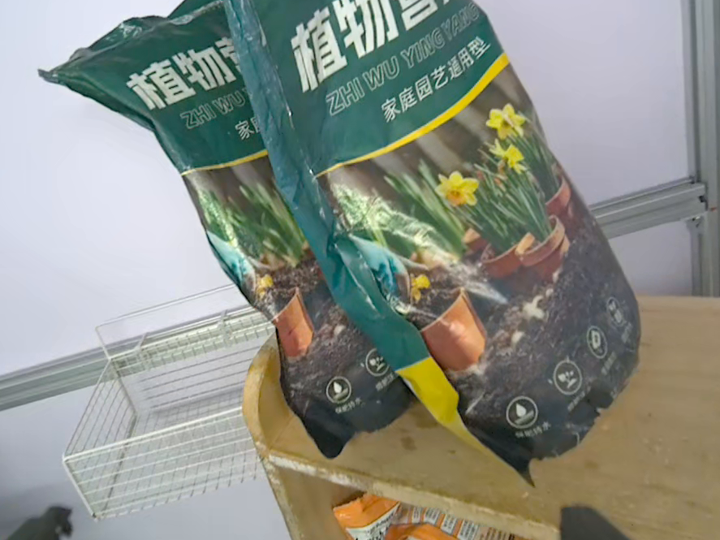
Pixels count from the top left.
From the camera's viewpoint, the farther of point 540,428 and point 170,205 is point 170,205.
Between point 283,60 and point 642,348, the more distant from the lens is point 642,348.
Depth comparison of point 389,284 and point 621,427: the farther is point 621,427.
Point 300,529 appears at a camera distance of 42.4 centimeters.
